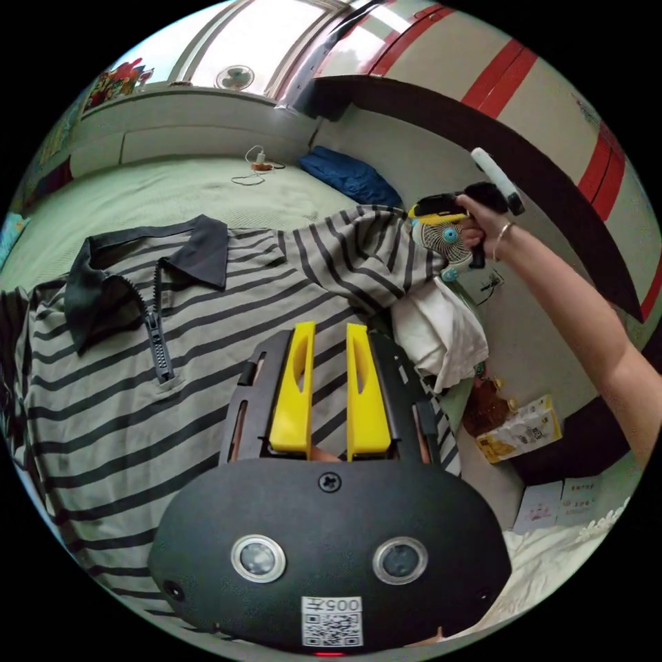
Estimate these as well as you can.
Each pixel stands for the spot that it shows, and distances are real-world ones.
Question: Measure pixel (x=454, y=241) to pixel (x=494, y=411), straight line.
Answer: 120 cm

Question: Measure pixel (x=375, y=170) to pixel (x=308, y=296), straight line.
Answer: 147 cm

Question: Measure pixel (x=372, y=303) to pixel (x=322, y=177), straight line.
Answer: 146 cm

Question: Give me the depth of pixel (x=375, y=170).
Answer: 113 cm

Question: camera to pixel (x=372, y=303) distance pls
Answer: 36 cm

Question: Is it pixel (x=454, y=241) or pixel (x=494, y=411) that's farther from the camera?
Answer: pixel (x=494, y=411)

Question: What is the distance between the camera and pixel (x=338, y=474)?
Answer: 5 cm

